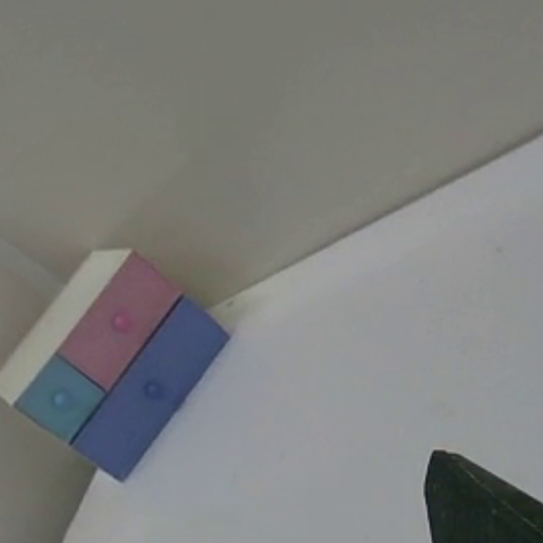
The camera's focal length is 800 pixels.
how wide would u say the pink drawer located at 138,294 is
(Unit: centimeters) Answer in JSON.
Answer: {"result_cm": 7.6}
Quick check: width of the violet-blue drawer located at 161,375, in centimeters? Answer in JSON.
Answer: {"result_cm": 7.4}
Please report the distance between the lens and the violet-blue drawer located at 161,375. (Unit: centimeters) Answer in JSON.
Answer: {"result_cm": 95.7}
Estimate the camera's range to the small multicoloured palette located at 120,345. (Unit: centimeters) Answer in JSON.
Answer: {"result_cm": 93.5}
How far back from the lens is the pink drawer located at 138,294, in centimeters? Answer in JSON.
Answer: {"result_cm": 93.9}
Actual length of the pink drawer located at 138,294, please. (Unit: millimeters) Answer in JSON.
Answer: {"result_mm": 148}
